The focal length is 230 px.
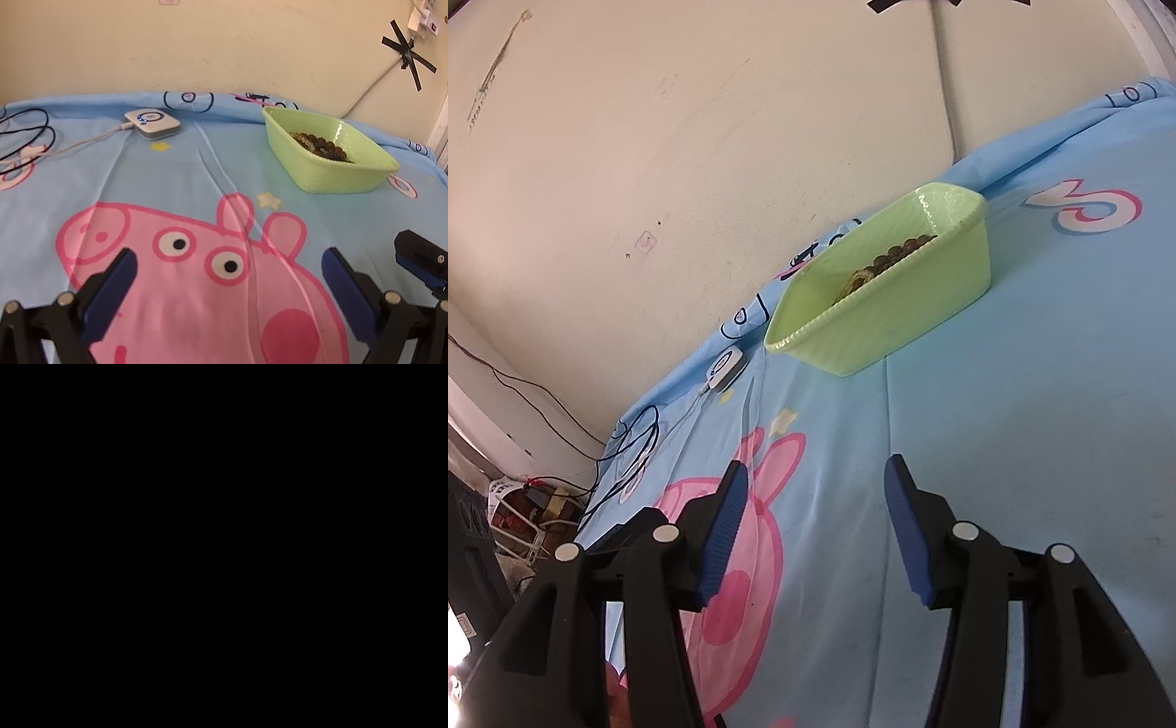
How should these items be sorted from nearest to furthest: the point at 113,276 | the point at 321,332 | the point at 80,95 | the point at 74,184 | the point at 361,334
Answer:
the point at 361,334 < the point at 113,276 < the point at 321,332 < the point at 74,184 < the point at 80,95

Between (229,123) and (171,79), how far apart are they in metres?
0.13

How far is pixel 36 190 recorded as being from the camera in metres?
0.18

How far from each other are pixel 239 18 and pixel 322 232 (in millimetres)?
342

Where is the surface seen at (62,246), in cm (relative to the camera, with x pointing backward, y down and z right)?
(-14.4, 5.1, -13.2)

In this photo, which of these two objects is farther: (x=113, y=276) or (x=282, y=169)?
(x=282, y=169)

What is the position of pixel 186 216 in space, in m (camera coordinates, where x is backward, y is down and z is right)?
(-0.195, 0.030, -0.033)

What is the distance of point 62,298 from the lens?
0.06 meters

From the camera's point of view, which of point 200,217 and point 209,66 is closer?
point 200,217

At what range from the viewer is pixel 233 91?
15.04 inches

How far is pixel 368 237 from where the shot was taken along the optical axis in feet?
0.66

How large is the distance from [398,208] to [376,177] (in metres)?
0.07

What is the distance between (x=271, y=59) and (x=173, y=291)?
37.8 cm

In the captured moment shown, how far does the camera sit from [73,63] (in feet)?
0.98

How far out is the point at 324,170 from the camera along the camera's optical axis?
0.717ft

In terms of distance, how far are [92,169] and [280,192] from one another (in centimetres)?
21.3

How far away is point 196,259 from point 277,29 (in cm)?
37.3

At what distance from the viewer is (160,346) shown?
4.15 inches

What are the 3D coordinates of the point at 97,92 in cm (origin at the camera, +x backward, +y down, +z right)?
(-34.5, -16.6, -23.1)

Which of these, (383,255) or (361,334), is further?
(383,255)

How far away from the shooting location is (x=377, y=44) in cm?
32.1

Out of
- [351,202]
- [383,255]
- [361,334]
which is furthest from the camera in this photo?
[351,202]

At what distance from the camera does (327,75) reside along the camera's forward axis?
1.215 ft
